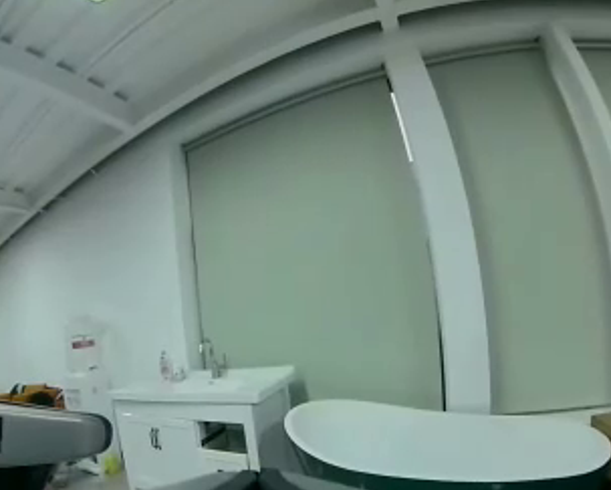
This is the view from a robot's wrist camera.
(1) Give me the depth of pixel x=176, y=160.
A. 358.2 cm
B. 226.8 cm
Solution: B.
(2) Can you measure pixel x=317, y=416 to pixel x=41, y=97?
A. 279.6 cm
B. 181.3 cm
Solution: A.
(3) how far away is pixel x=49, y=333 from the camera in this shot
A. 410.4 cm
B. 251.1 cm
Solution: B.
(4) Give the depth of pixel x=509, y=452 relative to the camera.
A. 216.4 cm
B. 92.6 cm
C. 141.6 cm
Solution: B.
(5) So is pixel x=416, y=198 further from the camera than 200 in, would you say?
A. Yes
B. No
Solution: B.
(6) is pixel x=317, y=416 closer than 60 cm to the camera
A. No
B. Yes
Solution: A.
